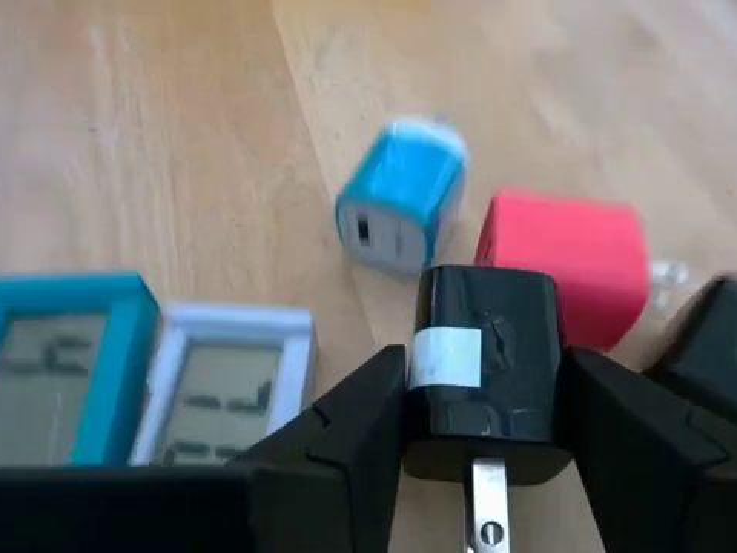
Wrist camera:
If you cut the photo vertically between the teal-framed display and the blue-and-white plug, would the blue-and-white plug be on the left-hand piece? -> No
If a cursor moved straight across the picture from left to right, would it pass the teal-framed display before the blue-and-white plug? -> Yes
